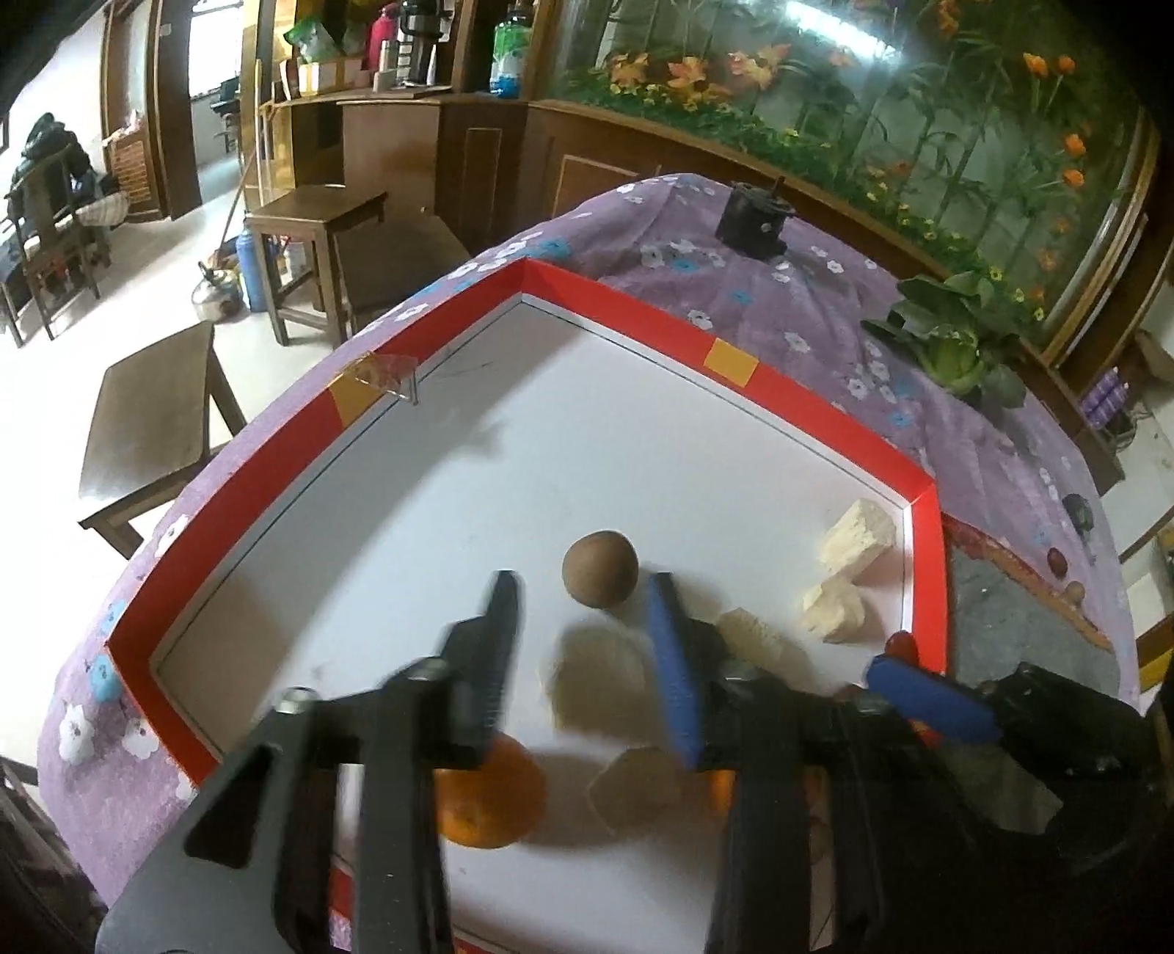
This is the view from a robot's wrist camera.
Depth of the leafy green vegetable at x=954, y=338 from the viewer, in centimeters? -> It's roughly 26.2 centimeters from the lens.
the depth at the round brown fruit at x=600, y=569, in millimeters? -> Maybe 126 millimeters.
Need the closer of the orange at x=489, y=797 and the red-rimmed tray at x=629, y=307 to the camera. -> The orange, by the look of it.
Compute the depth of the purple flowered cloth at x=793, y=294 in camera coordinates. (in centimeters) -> The camera is 34.5 centimeters from the purple flowered cloth at x=793, y=294.
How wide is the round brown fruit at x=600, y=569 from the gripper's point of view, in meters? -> I'd estimate 0.022 meters.
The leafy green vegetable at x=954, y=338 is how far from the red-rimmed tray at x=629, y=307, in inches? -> approx 11.2 inches
